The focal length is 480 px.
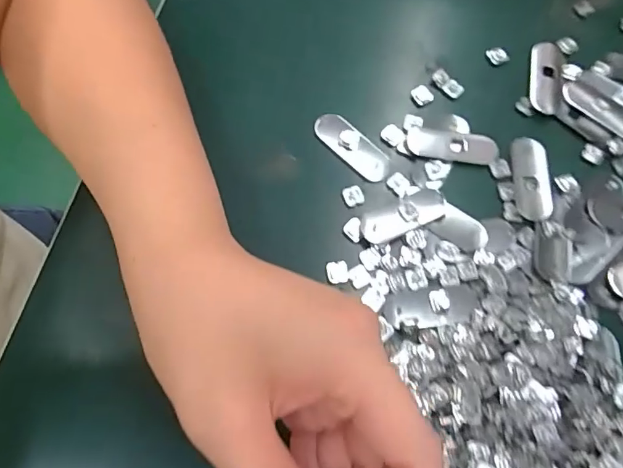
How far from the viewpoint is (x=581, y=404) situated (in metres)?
0.223

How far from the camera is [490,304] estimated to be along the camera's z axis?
24.1 centimetres

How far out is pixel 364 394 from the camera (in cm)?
13.4

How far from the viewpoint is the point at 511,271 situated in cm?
24.6

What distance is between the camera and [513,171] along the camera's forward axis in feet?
0.875

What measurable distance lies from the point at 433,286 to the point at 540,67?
0.151 meters

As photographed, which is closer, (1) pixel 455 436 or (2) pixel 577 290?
(1) pixel 455 436

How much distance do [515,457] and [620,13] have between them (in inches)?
10.85

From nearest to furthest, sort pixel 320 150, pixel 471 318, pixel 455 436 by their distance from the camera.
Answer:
pixel 455 436 < pixel 471 318 < pixel 320 150

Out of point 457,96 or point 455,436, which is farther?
point 457,96

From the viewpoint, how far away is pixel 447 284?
24.4 centimetres

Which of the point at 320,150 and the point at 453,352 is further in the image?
the point at 320,150

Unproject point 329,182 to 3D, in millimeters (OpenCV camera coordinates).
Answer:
(10, -28, 262)

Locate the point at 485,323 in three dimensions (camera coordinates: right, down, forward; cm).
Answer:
(8.6, 4.4, 23.7)

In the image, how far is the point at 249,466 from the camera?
0.138m

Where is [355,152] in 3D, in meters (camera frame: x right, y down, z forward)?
(0.025, -0.046, 0.268)

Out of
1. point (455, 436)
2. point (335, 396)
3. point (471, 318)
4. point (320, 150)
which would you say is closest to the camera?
point (335, 396)

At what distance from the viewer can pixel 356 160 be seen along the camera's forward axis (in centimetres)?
26.6

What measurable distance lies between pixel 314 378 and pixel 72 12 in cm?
20.7

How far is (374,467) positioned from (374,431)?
21 mm

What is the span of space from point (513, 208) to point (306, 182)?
113mm

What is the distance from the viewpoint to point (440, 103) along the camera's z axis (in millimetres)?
280

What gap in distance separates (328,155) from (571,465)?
0.188 meters
